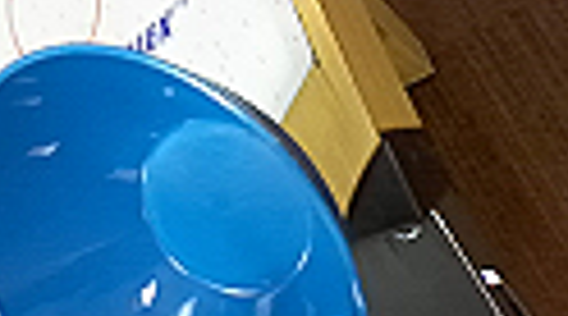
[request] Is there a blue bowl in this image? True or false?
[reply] True.
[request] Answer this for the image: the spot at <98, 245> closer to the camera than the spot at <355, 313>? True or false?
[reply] False.
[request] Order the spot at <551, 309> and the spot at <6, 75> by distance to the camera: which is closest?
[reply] The spot at <6, 75>.
